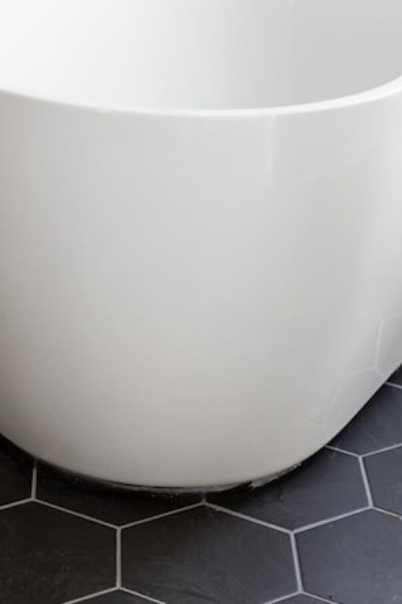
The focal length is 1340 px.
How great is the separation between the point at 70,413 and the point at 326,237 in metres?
0.46

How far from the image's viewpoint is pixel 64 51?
2395 mm

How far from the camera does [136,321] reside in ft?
5.99

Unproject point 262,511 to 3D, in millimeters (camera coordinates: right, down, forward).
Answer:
(93, 313, 2051)

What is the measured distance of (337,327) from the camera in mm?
1951

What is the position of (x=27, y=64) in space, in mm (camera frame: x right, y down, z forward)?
(-300, -410, 2310)

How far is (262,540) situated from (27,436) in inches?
15.1

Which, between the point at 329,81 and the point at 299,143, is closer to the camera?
the point at 299,143

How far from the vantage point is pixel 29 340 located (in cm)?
190

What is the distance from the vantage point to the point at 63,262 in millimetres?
1786

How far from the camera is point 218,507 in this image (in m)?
2.05

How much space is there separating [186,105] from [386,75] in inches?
21.4

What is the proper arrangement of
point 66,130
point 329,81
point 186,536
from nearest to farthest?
point 66,130, point 186,536, point 329,81

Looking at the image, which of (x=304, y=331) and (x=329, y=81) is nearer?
(x=304, y=331)

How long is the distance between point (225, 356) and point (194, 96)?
1015mm

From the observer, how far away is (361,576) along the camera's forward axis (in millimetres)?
1949

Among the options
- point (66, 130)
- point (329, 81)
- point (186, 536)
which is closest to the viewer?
point (66, 130)

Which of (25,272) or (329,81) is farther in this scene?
(329,81)

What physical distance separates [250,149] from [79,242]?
0.26 meters

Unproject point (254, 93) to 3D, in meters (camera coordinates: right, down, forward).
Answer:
(0.12, -0.46, 2.92)

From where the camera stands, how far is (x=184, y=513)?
2.04 metres

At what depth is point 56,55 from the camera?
2.37 meters

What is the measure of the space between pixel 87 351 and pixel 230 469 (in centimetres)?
32
